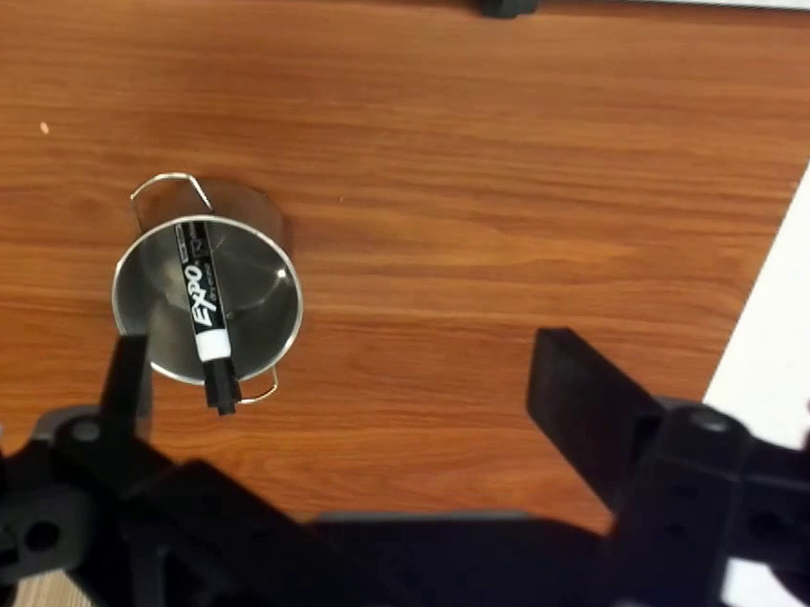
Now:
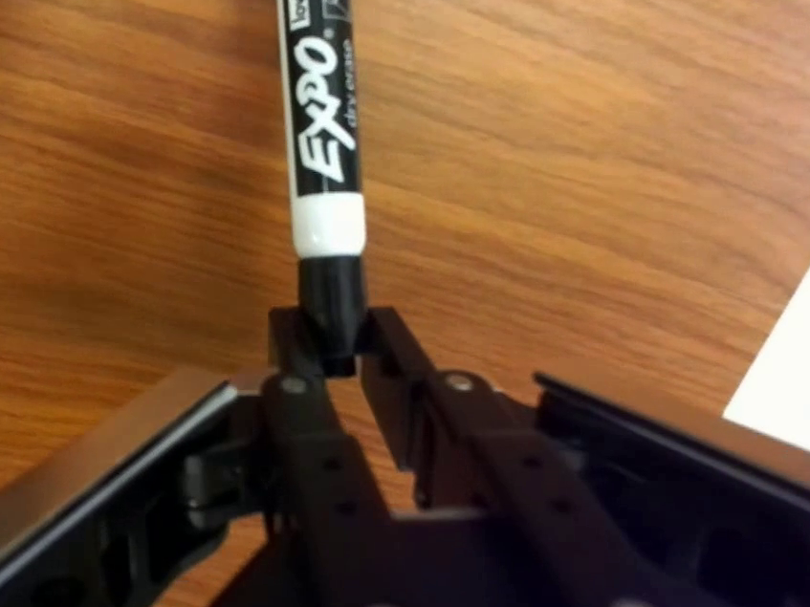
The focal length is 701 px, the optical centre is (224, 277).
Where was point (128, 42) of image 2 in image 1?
[369, 282]
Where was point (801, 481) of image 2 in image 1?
on the gripper
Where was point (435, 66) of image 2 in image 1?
[517, 262]
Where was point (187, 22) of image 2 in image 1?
[395, 269]
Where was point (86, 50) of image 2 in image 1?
[350, 289]
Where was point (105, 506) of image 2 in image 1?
on the gripper
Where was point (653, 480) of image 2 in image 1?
on the gripper
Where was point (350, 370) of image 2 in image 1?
on the gripper
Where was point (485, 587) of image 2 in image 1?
on the gripper
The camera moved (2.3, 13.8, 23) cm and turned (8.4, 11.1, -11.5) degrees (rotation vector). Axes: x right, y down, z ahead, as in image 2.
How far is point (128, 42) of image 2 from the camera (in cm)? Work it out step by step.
Same point in image 1: (369, 282)
Lens distortion: small
With the camera's turn undone = (369, 282) rotated by (-8.4, -11.1, 11.5) degrees = (219, 399)
Parallax in y = 399 - 42 = 357 px
Pixels from centre = 399 - 277 = 122 px
Depth = (focal length · move down - pixels from centre · move ahead) / parallax = (701 · 13.8 - 122 · 23) / 357 = (9673.8 - 2806) / 357 = 6867.8 / 357 = 19.2 cm
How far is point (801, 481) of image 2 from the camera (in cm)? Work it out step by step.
Same point in image 1: it moves with the camera, so can't triangulate
Depth by eye ≈ 10.3 cm
